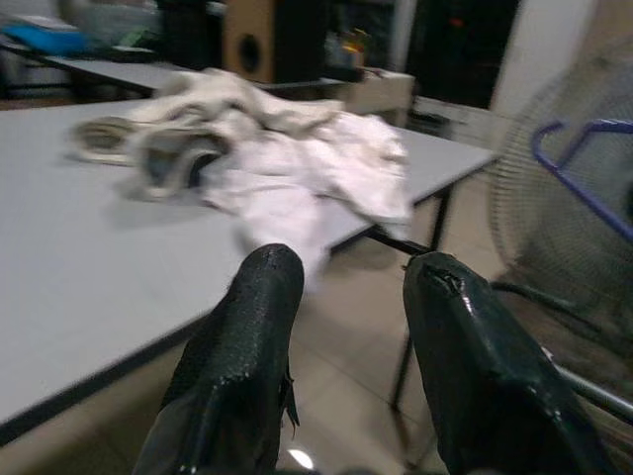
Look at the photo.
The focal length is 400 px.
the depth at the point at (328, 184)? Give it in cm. 45.9
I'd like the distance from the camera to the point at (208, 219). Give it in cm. 40.4
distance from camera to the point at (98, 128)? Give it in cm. 52.8
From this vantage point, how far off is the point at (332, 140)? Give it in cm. 57.4
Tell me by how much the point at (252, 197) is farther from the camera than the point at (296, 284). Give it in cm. 32.1
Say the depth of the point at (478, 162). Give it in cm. 70.0
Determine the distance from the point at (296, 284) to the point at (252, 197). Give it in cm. 33.1
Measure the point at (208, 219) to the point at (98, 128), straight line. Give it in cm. 25.1
